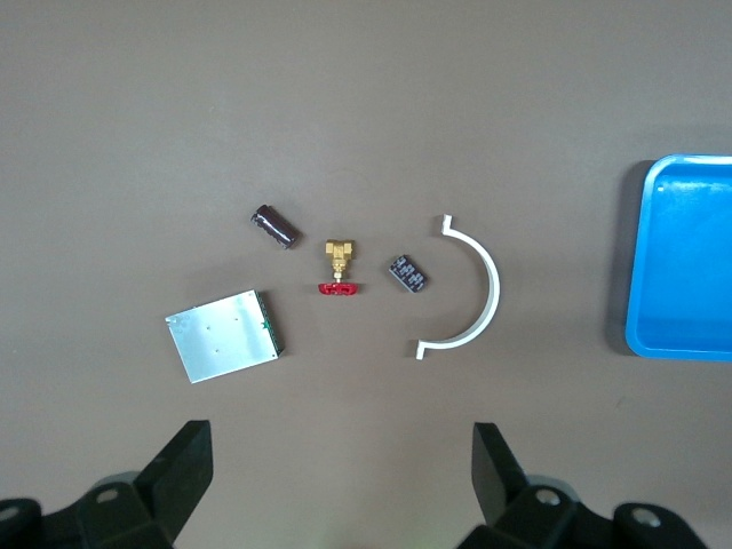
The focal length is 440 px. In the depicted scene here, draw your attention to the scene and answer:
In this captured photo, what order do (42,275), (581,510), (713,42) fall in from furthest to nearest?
(42,275), (713,42), (581,510)

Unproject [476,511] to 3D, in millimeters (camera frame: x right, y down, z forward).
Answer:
(160, 349, 662)

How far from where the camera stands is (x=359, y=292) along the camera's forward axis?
0.619 m

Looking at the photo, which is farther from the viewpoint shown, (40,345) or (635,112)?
(40,345)

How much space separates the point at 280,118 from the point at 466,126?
245 mm

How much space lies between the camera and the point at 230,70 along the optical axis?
22.84 inches

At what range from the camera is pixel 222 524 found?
26.80 inches

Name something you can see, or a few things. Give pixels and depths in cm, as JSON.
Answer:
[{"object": "flat grey metal box", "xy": [224, 333], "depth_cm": 59.5}, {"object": "tray", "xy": [687, 263], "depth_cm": 59.3}, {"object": "capacitor", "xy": [275, 225], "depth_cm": 58.7}]

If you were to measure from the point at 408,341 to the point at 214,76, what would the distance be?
443 mm

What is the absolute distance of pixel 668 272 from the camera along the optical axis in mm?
595

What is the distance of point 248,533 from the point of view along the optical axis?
0.681m

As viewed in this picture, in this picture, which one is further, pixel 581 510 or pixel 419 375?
pixel 419 375

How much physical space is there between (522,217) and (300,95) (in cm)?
33.7

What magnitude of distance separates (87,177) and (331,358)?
1.381 ft

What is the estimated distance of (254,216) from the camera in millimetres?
587

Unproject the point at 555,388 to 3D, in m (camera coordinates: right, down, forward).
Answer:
(0.264, 0.155, 0.629)

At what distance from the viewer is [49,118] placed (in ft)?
1.959

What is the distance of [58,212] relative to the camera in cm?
61.6
